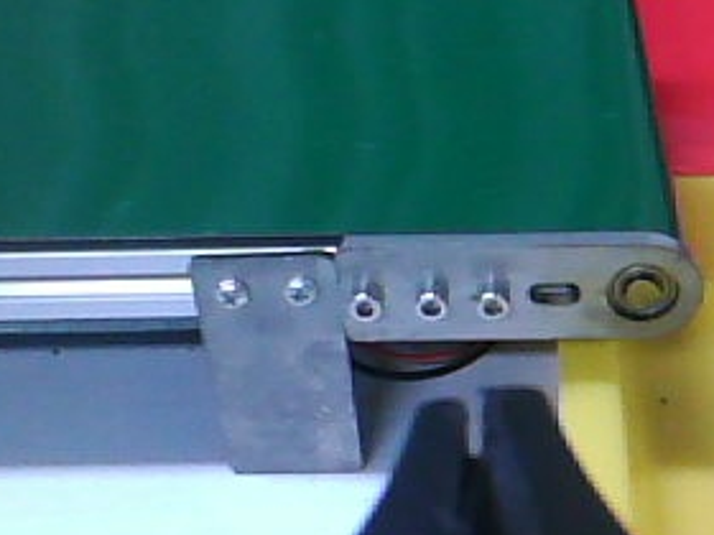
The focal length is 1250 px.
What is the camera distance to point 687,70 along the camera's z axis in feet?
1.483

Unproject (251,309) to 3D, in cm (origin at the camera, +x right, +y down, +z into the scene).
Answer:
(-2.4, 0.9, 29.3)

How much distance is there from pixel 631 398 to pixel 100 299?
5.38 inches

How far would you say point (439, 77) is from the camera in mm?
335

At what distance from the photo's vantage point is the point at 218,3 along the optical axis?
1.238 ft

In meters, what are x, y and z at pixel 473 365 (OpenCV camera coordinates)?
(0.032, 0.027, 0.344)

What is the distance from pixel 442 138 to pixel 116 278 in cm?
8.5

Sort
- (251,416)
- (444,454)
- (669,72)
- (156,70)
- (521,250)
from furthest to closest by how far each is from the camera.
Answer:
(669,72) > (156,70) > (251,416) > (521,250) > (444,454)

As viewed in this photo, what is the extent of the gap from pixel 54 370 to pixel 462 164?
135mm

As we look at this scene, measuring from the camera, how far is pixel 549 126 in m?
0.311

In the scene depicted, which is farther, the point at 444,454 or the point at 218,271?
the point at 218,271

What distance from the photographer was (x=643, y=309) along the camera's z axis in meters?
0.281

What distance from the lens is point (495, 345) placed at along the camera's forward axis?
346 mm

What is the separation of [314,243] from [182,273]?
0.031 metres

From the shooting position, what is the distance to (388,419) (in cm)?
33.5

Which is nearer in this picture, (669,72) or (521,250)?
(521,250)

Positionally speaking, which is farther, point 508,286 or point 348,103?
point 348,103

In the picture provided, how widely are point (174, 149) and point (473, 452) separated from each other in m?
0.224

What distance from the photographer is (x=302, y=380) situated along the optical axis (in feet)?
0.999

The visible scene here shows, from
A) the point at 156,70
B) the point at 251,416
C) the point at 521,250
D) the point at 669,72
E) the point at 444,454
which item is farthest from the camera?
the point at 669,72

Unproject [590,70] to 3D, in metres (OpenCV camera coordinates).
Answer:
(0.063, -0.053, 0.332)

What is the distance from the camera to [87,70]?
352 millimetres
